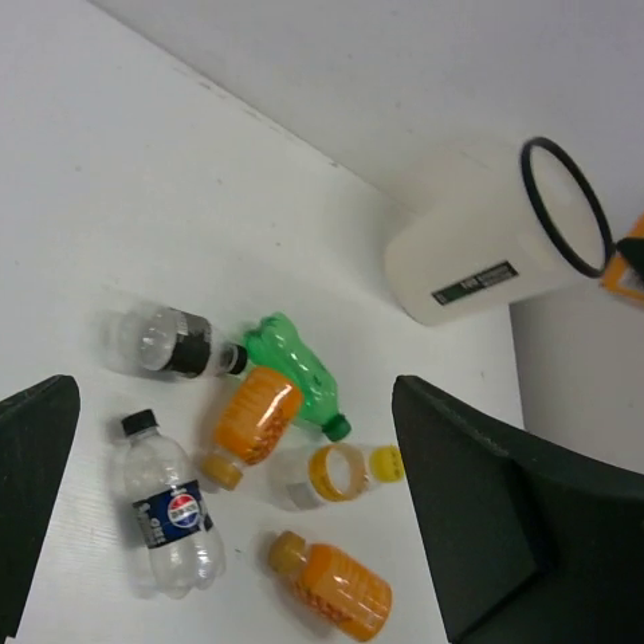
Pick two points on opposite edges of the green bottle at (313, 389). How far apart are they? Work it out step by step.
Physical span ≈ 15.3 cm
Edge pixels: (259, 327), (349, 431)
Span in the image = √((349 − 259)² + (431 − 327)²) = 138 px
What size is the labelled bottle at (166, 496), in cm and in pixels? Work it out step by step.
Physical span ≈ 14.8 cm
Edge pixels: (139, 412), (197, 588)
Span in the image = √((197 − 139)² + (588 − 412)²) = 185 px
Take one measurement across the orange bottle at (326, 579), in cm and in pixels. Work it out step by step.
Physical span ≈ 12.2 cm
Edge pixels: (275, 542), (384, 621)
Span in the image = √((384 − 275)² + (621 − 542)²) = 135 px
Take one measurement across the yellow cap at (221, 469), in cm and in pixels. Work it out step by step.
Physical span ≈ 3.8 cm
Edge pixels: (205, 457), (238, 483)
Span in the image = √((238 − 205)² + (483 − 457)²) = 42 px
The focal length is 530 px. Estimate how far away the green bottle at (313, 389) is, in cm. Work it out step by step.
Depth = focal length × physical span / span in the image = 530 × 15.3 / 138 = 58.8 cm
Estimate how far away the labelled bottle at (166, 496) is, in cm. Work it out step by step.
Depth = focal length × physical span / span in the image = 530 × 14.8 / 185 = 42.4 cm
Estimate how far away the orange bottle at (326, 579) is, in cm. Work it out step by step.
Depth = focal length × physical span / span in the image = 530 × 12.2 / 135 = 47.9 cm
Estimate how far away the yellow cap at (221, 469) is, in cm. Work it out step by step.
Depth = focal length × physical span / span in the image = 530 × 3.8 / 42 = 48.0 cm
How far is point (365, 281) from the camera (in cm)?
73.7
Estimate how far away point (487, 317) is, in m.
0.891
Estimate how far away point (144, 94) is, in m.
0.615
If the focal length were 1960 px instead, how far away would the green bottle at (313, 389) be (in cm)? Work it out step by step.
Depth = focal length × physical span / span in the image = 1960 × 15.3 / 138 = 217.3 cm
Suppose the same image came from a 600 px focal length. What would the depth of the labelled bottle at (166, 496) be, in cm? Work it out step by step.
Depth = focal length × physical span / span in the image = 600 × 14.8 / 185 = 48.0 cm
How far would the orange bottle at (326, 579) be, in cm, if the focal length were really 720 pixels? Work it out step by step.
Depth = focal length × physical span / span in the image = 720 × 12.2 / 135 = 65.1 cm
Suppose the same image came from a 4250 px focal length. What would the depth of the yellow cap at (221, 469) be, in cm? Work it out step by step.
Depth = focal length × physical span / span in the image = 4250 × 3.8 / 42 = 384.5 cm
